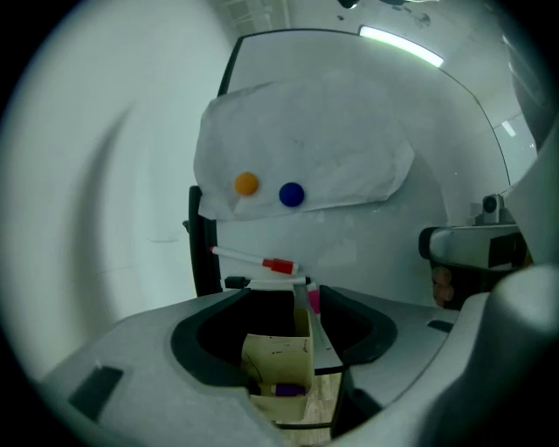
Please tell me whether the point at (263, 208) or the point at (176, 298) is farther from the camera. Tell me briefly. Answer: It's the point at (176, 298).
Give a pixel on the orange magnet, and its distance along the optical axis in cm. Answer: (246, 182), 15.8 centimetres
Work out how far the point at (340, 179) is from the blue magnet at (292, 195). Tell me briefly. Answer: About 6.1 centimetres.
Estimate how far from the lens the red-capped marker is. Tell me briefly. Answer: Approximately 16.1 centimetres.
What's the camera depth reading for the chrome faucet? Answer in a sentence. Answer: I'd need a view that shows the chrome faucet, and this one doesn't.
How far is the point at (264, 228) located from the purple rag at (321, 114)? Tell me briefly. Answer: I don't see a purple rag.
